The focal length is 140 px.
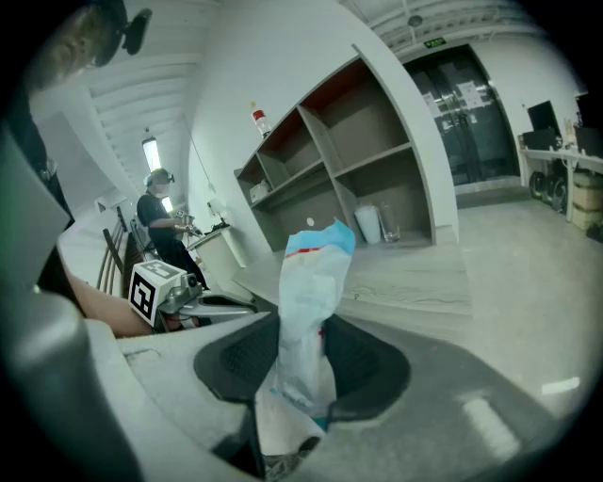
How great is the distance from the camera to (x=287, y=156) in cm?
64.6

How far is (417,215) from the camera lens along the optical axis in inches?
16.09

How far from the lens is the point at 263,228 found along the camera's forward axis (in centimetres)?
93.2

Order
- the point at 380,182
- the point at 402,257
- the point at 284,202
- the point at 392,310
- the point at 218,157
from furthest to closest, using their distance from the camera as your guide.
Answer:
the point at 218,157 → the point at 284,202 → the point at 380,182 → the point at 402,257 → the point at 392,310

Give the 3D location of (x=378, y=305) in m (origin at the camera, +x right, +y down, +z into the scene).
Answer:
(0.151, 0.127, 0.252)

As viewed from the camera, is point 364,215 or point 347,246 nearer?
point 347,246

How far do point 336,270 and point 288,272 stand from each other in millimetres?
34

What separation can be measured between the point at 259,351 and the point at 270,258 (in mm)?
809

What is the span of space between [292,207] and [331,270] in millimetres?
762

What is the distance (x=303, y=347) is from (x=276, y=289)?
42.2 cm

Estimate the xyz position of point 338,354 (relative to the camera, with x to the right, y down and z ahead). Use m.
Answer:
(0.022, 0.069, 0.073)

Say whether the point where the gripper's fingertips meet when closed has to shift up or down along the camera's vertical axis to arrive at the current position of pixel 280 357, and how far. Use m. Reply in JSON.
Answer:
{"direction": "down", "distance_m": 0.031}

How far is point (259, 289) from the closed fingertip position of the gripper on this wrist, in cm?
47.3

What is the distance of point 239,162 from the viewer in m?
0.929

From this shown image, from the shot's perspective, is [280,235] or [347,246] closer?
[347,246]

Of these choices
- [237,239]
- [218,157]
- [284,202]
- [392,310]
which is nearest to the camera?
[392,310]

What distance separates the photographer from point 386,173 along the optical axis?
0.423m

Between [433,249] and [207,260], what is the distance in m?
1.467

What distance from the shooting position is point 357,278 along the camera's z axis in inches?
14.18

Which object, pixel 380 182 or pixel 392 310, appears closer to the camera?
pixel 392 310

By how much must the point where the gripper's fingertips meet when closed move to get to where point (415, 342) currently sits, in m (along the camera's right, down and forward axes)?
(0.174, 0.096, 0.046)

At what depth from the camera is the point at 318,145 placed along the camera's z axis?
40.8 cm

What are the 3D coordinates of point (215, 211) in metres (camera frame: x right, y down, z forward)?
(-0.972, -0.344, 1.413)

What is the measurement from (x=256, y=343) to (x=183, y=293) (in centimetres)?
19.3

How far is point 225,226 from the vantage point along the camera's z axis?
4.153 feet

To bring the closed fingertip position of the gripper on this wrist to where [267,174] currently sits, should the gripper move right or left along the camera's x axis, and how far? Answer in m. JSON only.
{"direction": "left", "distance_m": 0.164}

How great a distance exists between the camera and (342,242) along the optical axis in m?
0.093
